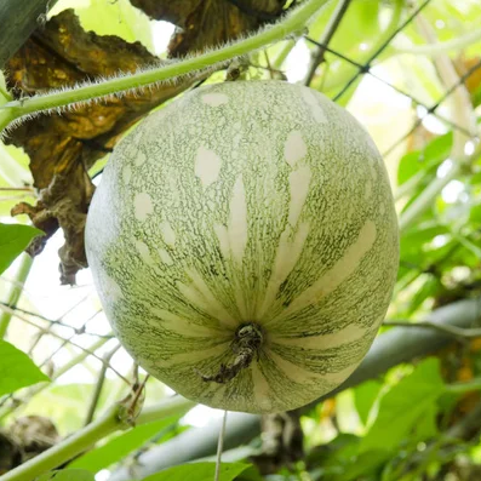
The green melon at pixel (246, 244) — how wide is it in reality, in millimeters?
179 mm
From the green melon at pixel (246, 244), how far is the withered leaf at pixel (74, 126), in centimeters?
20.2 cm
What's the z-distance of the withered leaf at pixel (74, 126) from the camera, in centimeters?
73.1 cm
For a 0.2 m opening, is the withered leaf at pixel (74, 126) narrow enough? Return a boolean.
true
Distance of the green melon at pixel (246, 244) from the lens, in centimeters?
58.1 cm
